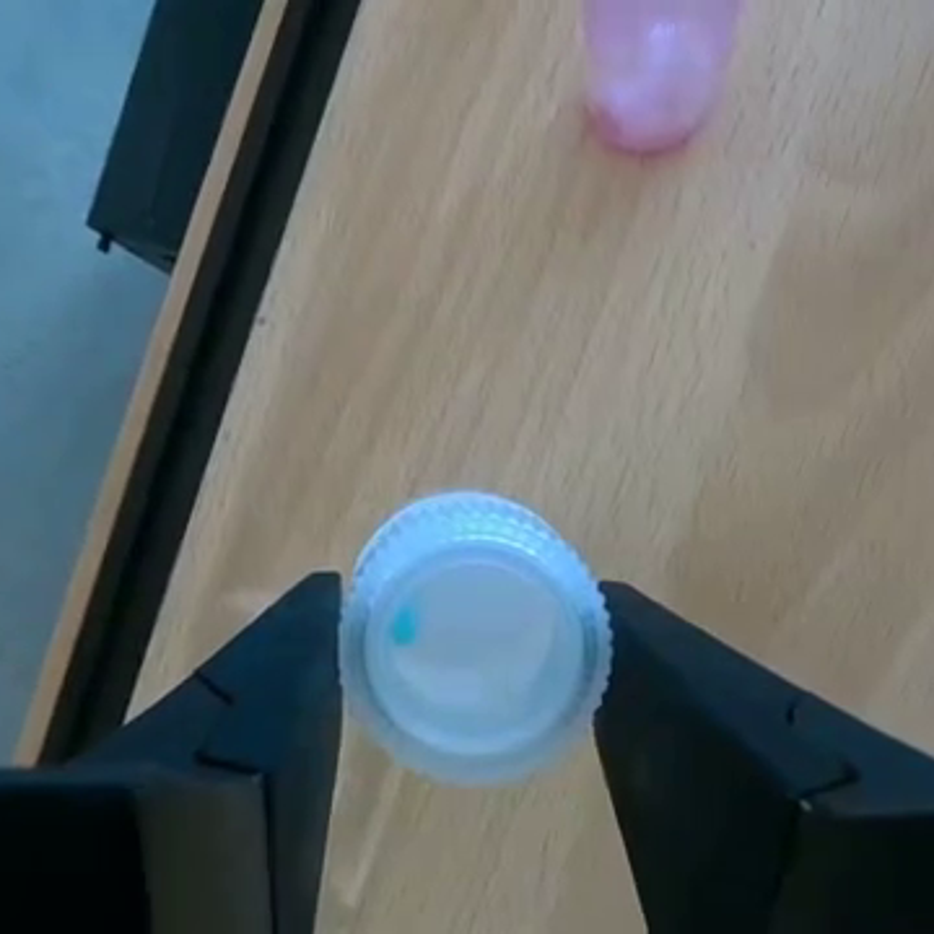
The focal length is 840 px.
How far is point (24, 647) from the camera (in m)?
1.195
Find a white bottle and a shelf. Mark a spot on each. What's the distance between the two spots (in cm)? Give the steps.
White bottle: pixel (470, 636), depth ≈ 9.6 cm
Shelf: pixel (914, 444), depth ≈ 14.4 cm
Gap across the image ≈ 8.4 cm
Depth gap = 14.4 - 9.6 = 4.8 cm
Distance = sqrt(gap across the image^2 + depth gap^2) = sqrt(8.4^2 + 4.8^2) = 9.7 cm
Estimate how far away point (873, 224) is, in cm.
14.7
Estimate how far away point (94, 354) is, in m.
1.199
